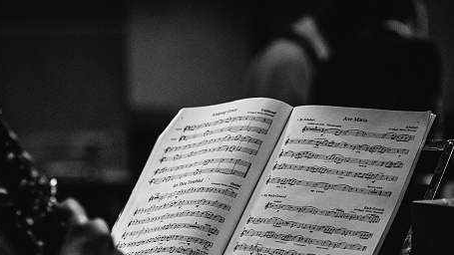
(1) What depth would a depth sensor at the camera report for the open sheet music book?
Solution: around 188 cm
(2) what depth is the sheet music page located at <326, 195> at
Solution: around 183 cm
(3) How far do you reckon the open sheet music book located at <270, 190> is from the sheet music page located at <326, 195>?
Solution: around 9 cm
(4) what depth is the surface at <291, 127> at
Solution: around 193 cm
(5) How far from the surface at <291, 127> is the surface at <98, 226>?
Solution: around 39 cm
